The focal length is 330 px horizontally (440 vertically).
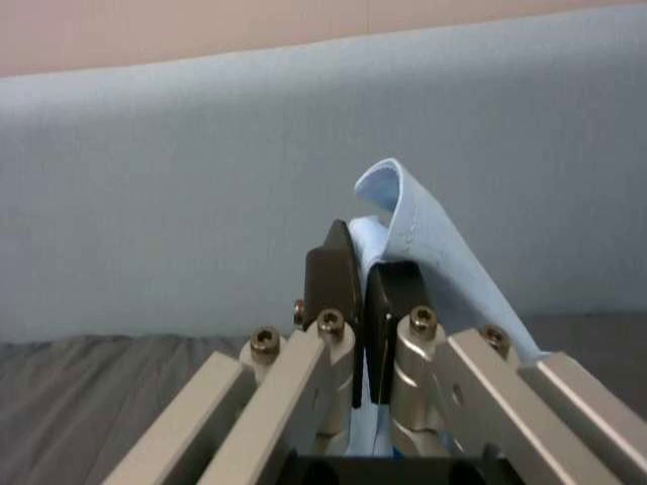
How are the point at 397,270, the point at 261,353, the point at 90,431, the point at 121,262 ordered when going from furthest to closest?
the point at 121,262 → the point at 90,431 → the point at 397,270 → the point at 261,353

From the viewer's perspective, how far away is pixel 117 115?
517mm

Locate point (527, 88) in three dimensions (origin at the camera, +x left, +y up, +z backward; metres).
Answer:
(-0.307, 0.174, -0.479)

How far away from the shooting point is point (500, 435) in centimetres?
6.1

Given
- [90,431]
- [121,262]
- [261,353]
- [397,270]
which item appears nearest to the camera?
[261,353]

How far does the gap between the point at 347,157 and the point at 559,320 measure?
449mm

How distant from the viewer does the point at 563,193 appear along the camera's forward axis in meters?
0.530

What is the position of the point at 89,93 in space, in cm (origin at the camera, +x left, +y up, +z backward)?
(37.1, 18.4, -52.4)

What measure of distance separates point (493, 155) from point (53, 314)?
853mm

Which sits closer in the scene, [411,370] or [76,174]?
[411,370]

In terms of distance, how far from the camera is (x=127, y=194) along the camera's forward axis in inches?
22.10

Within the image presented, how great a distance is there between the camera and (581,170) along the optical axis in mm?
516

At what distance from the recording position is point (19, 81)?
0.553 metres

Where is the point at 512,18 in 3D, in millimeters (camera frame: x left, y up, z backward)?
(-305, 269, -513)

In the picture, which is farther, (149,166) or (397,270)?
(149,166)

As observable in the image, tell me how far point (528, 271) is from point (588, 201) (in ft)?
0.404

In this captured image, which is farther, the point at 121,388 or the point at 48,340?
the point at 48,340

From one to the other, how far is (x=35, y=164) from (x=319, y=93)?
0.486 m

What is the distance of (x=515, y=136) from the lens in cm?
50.3

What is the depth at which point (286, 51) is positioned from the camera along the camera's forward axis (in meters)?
0.521

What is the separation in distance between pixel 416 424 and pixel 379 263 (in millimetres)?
39

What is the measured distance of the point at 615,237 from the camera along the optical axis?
55.3cm

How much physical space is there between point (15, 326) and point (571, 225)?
107.3cm
